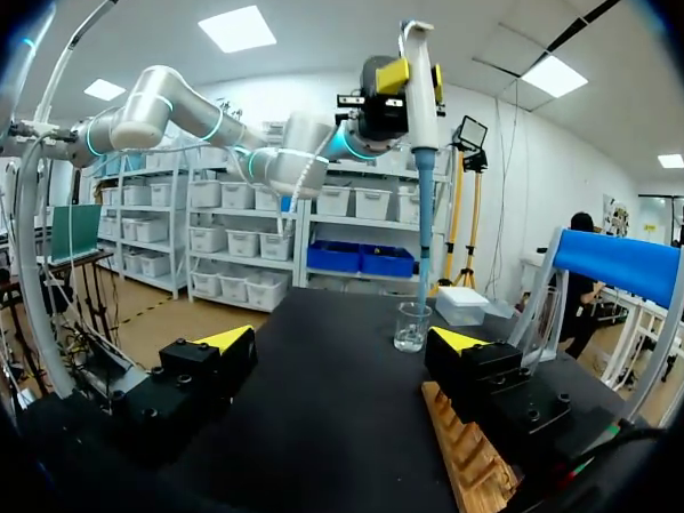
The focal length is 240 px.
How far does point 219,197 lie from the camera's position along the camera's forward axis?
195.1 cm

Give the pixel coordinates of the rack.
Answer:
(466, 459)

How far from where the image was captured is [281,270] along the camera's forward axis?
90.60 inches

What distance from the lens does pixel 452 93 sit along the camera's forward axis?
203.2cm

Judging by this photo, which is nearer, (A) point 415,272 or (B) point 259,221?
(A) point 415,272

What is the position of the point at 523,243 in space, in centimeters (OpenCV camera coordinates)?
(216.5, -12.5, 227.9)

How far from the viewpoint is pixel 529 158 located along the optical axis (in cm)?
208.7

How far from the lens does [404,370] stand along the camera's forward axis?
1.193ft

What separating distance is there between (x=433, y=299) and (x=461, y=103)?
2497 millimetres

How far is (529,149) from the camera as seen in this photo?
2065mm

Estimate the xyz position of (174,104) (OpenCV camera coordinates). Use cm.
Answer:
(-37.8, -33.4, 35.9)

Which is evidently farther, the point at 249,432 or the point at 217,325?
the point at 217,325

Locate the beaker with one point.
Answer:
(412, 327)

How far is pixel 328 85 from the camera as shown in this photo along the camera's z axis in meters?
2.127

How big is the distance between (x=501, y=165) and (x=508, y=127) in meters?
0.533

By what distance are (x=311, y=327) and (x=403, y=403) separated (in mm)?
271

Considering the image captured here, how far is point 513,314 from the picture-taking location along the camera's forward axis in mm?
572

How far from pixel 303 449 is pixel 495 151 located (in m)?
2.943

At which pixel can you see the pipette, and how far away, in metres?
(420, 93), 0.157 metres
